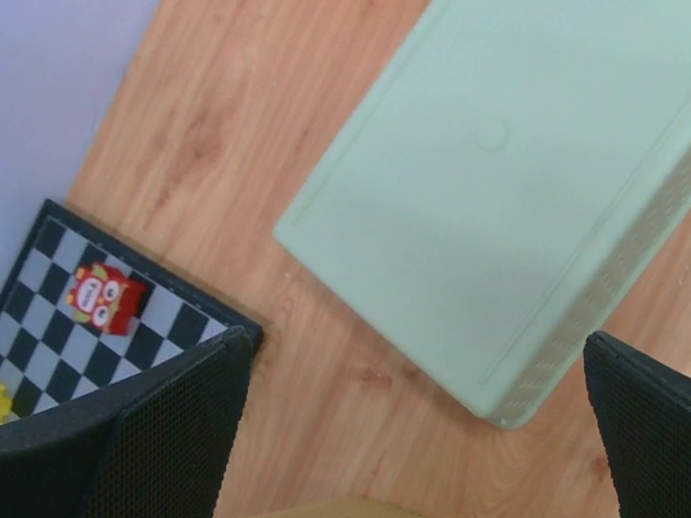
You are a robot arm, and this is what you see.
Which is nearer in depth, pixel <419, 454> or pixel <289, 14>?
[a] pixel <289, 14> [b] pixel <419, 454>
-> b
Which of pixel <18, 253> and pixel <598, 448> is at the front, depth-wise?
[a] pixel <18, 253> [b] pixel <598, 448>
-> b
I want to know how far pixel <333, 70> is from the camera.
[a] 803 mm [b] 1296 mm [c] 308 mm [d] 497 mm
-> d
